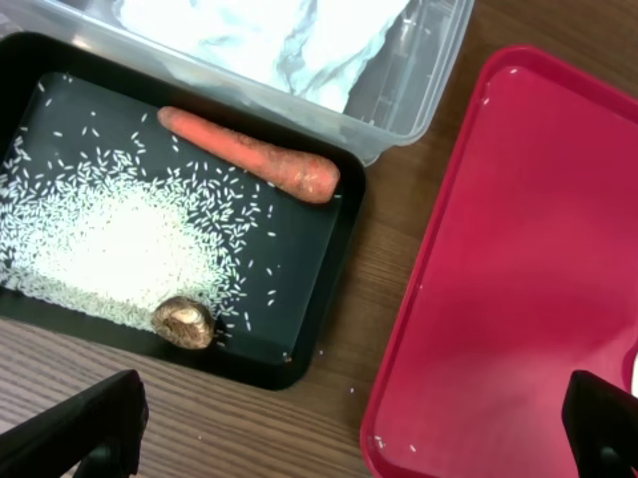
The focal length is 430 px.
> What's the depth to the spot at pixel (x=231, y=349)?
approximately 13.7 inches
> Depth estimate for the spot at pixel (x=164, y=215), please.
approximately 13.6 inches
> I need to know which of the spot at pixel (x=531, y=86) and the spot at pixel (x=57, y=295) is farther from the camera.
the spot at pixel (x=531, y=86)
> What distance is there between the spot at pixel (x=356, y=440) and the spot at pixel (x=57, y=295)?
approximately 10.1 inches
